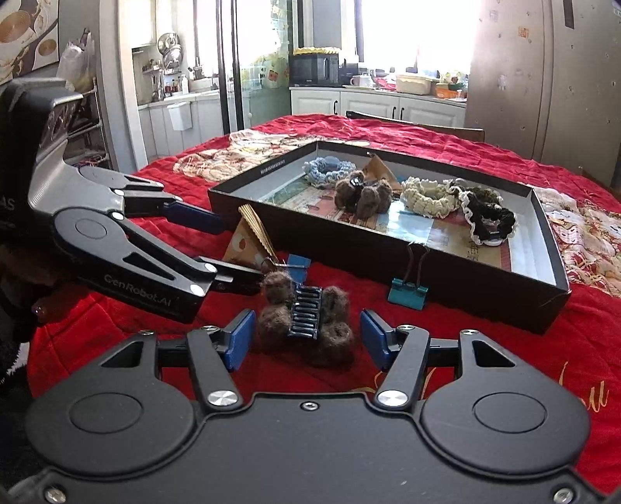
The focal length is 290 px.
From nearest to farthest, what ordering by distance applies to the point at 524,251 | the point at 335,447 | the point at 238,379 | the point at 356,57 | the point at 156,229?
the point at 335,447 < the point at 238,379 < the point at 524,251 < the point at 156,229 < the point at 356,57

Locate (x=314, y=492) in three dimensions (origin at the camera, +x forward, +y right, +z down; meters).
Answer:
(0.032, 0.001, 0.038)

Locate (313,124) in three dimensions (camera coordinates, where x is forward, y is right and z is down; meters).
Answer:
(0.716, 0.011, -0.314)

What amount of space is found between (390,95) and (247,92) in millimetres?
1051

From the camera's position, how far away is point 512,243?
0.776 ft

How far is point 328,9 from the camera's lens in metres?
1.883

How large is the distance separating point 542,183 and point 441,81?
1.675 meters

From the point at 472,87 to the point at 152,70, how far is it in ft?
12.609

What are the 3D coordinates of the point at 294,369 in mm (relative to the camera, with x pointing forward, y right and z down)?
(153, -9, 71)

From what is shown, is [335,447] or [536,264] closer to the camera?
[335,447]

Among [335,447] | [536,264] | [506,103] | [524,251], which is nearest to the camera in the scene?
[335,447]

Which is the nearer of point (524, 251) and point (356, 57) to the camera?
point (524, 251)

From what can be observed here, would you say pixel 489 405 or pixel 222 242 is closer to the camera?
pixel 489 405

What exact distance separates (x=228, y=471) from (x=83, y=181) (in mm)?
193

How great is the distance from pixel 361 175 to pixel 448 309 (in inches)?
6.85

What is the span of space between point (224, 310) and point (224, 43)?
81.20 inches

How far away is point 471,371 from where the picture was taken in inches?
2.39

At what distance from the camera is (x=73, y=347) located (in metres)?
0.149

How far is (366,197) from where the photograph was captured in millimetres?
271

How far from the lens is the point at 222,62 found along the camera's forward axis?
1.634 meters

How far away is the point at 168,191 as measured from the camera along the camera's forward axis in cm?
38.3

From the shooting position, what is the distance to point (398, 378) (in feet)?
0.210

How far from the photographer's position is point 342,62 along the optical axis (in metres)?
1.820
